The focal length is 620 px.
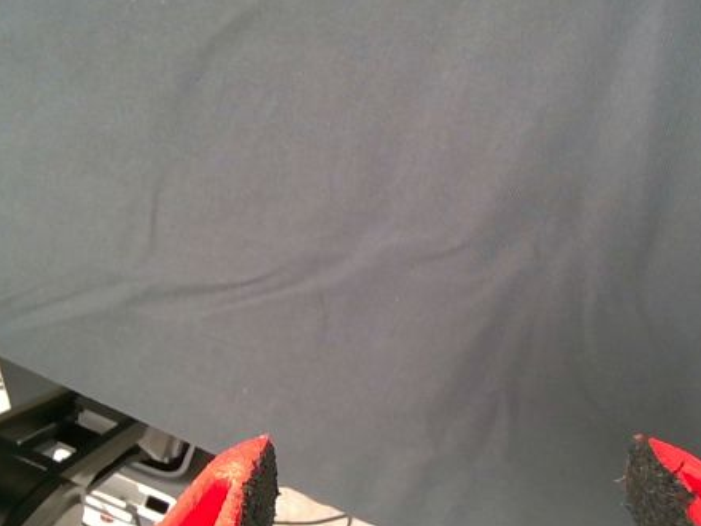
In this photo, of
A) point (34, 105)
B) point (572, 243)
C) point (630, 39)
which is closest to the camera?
point (630, 39)

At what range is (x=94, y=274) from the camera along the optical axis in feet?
0.892

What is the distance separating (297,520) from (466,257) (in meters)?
1.192

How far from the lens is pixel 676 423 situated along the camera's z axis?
247 millimetres

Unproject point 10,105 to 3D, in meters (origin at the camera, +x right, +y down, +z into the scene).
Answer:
(-0.134, -0.062, 0.258)

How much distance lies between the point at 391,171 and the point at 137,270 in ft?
0.380

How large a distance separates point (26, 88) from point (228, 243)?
9.7cm

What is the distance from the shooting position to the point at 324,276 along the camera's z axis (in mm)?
256

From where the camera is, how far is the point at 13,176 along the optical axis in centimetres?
26.6

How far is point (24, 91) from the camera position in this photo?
0.837 ft

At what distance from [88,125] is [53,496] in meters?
0.409

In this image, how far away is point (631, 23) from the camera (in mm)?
214

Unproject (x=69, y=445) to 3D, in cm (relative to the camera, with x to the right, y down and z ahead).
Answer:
(-34.7, 22.6, 76.7)

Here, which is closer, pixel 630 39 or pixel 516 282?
pixel 630 39

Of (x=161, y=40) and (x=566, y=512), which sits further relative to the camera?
(x=566, y=512)

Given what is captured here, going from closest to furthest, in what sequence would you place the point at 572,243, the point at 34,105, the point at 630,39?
the point at 630,39 → the point at 572,243 → the point at 34,105

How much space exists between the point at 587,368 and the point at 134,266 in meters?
0.196

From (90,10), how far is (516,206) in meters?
0.176

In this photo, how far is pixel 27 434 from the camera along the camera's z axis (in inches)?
27.52

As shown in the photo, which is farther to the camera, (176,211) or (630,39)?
(176,211)

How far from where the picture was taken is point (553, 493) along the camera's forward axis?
0.265 metres

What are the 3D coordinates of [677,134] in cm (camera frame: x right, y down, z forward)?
(12.1, -4.7, 22.1)

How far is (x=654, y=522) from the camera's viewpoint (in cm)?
8.3
